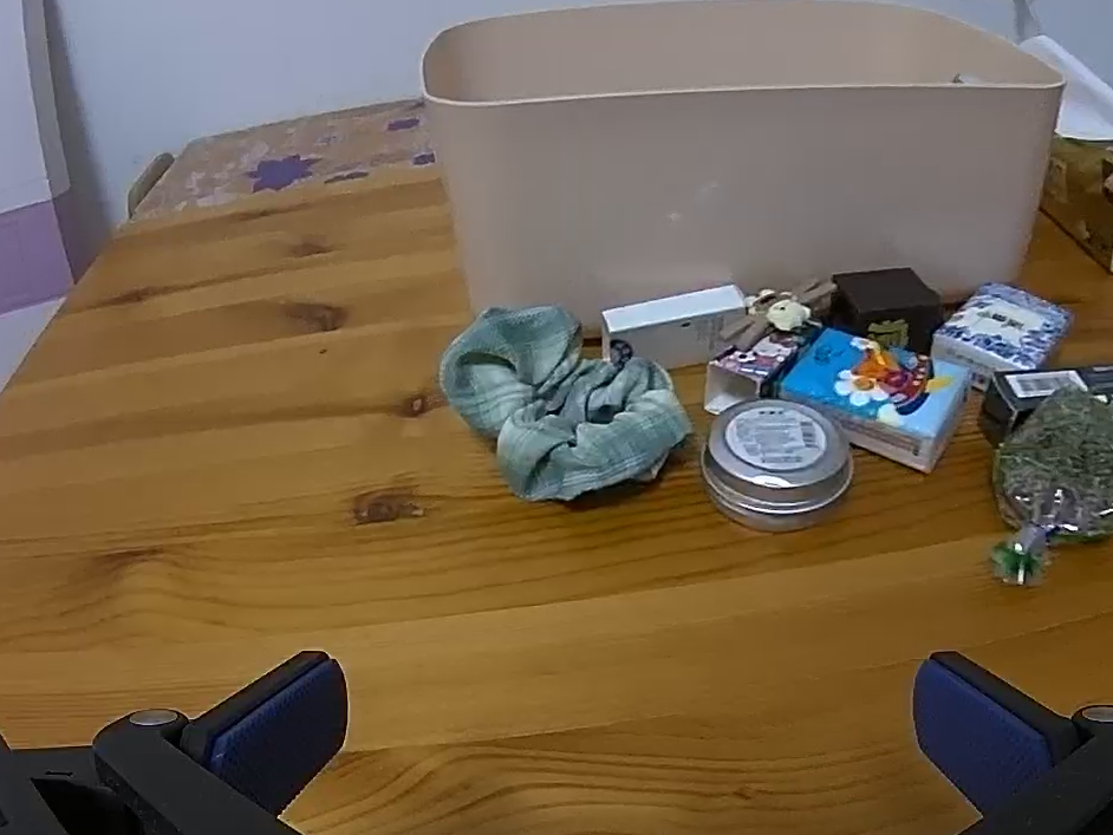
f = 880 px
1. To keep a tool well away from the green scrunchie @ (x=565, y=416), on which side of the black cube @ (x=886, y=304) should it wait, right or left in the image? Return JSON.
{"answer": "right"}
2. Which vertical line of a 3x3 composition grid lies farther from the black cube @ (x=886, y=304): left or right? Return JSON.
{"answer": "left"}
